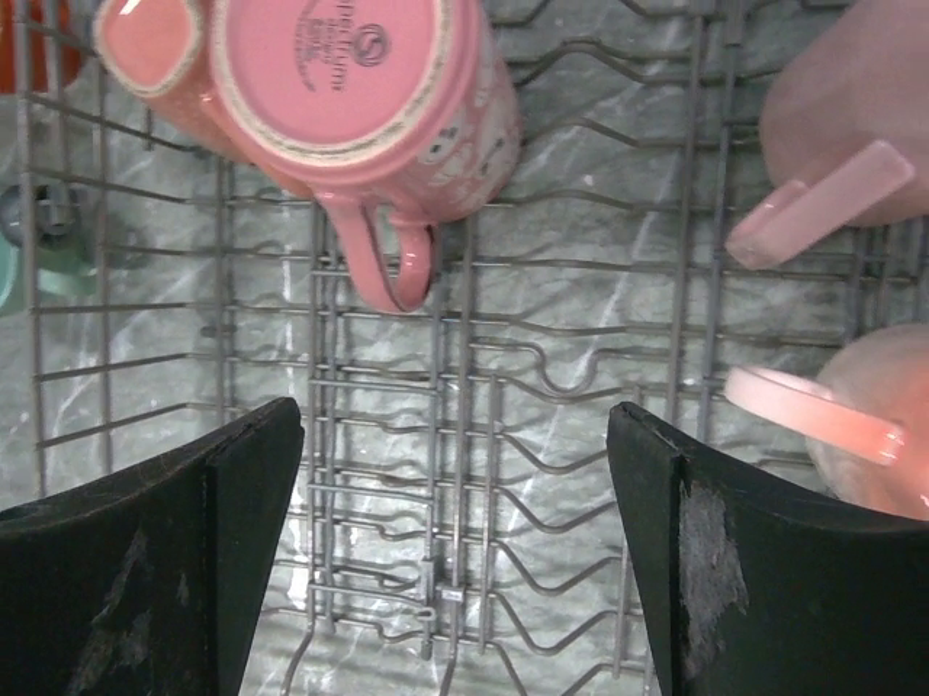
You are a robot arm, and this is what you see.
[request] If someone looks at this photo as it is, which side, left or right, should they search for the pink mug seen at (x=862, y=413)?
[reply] Right.
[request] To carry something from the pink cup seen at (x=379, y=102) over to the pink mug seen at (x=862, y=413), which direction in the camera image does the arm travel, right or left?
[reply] Right.
